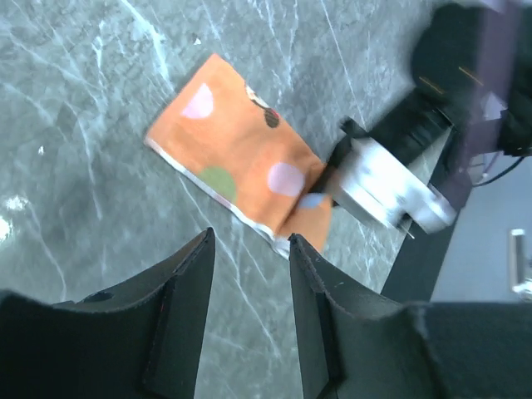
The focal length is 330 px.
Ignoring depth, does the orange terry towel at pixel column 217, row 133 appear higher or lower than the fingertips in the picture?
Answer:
higher
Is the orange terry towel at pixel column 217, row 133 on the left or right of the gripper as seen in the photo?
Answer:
left
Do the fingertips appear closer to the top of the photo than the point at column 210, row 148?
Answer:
no
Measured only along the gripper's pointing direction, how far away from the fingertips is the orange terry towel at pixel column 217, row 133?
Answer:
18.3 centimetres
